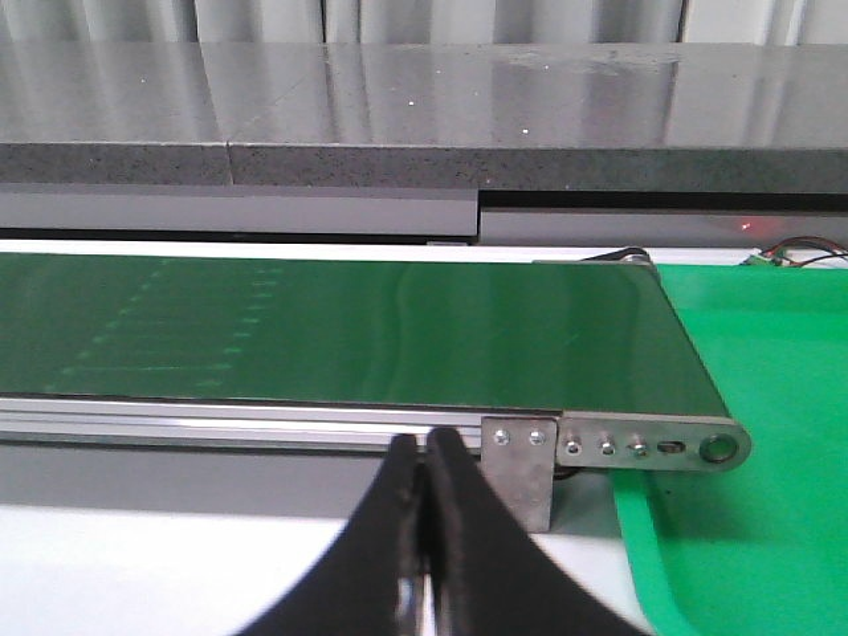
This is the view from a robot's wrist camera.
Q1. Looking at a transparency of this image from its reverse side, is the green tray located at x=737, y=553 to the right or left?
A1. left

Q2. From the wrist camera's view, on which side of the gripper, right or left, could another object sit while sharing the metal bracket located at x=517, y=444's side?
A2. right

